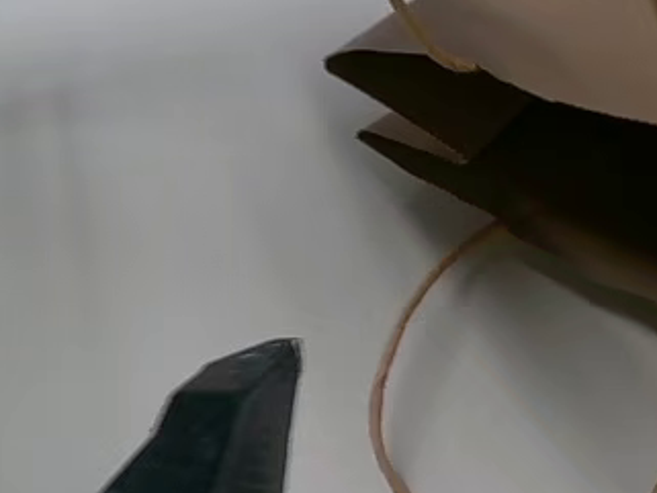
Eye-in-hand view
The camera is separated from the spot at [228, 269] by 276 mm.
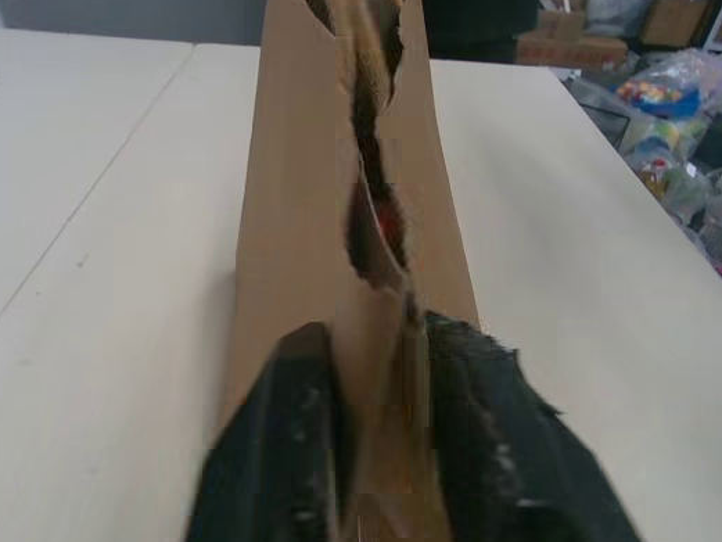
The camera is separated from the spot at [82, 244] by 316 mm.
